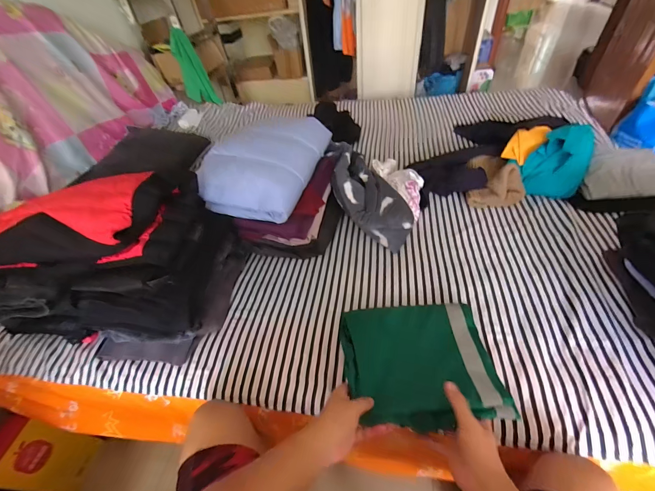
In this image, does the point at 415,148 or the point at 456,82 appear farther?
the point at 456,82

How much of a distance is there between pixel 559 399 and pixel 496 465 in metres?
0.246

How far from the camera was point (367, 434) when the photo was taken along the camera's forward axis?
47.0cm

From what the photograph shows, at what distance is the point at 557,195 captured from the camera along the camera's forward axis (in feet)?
2.855

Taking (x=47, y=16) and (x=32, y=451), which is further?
(x=47, y=16)

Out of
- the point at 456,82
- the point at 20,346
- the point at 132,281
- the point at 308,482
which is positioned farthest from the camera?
the point at 456,82

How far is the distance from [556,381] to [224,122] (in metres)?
1.668

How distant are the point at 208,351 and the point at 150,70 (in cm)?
159.1

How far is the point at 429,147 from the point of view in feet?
3.864

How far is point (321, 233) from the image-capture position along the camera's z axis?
35.43 inches

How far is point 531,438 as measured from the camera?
505 millimetres

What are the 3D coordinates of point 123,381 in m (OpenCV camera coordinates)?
(-0.451, 0.301, 0.644)

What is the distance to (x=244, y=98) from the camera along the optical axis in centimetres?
215.1

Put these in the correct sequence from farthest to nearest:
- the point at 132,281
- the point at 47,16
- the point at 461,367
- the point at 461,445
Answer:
the point at 47,16, the point at 132,281, the point at 461,367, the point at 461,445

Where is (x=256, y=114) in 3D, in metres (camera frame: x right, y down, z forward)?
(-0.384, -0.712, 1.582)

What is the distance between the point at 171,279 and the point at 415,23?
6.296 ft

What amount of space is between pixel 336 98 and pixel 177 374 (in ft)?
7.434

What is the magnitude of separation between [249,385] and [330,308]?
0.246 m

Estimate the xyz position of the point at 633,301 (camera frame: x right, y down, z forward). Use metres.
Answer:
(0.660, 0.121, 0.630)

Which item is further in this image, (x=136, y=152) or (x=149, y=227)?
(x=136, y=152)

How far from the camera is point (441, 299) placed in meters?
0.698

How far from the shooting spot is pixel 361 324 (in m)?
0.642

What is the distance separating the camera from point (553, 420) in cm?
51.0
